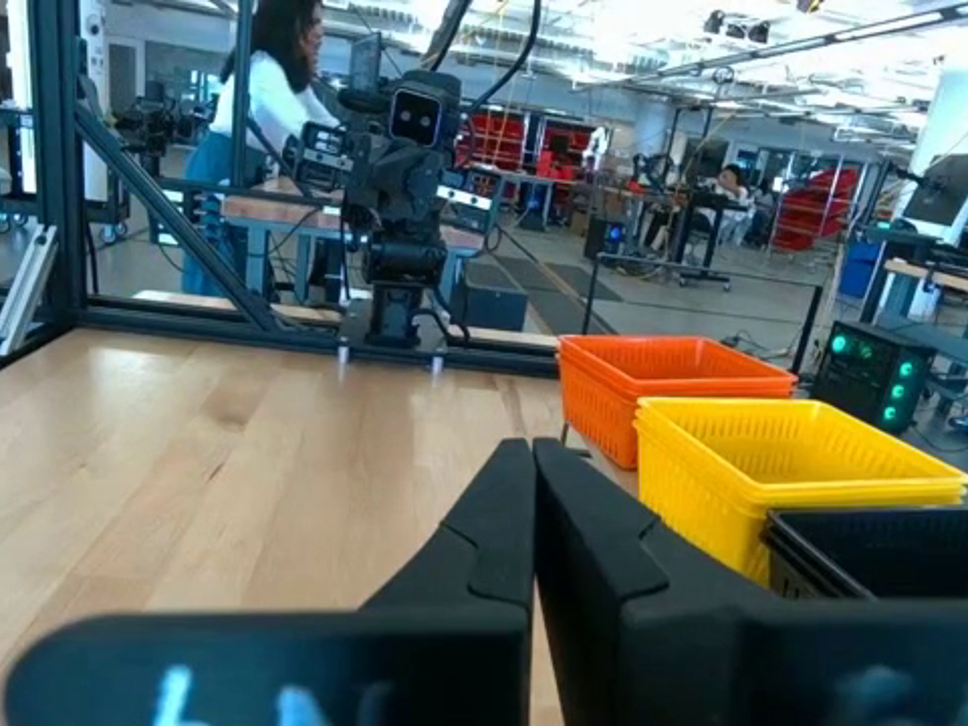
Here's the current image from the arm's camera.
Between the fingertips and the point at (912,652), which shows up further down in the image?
the point at (912,652)
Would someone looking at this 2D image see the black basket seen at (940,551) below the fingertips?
yes
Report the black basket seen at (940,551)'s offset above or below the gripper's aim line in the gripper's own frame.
down 155 mm
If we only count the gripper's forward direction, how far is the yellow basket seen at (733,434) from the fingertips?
297 mm
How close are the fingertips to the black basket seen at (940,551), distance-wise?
335 mm
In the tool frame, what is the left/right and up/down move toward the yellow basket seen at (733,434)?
right 162 mm, down 143 mm
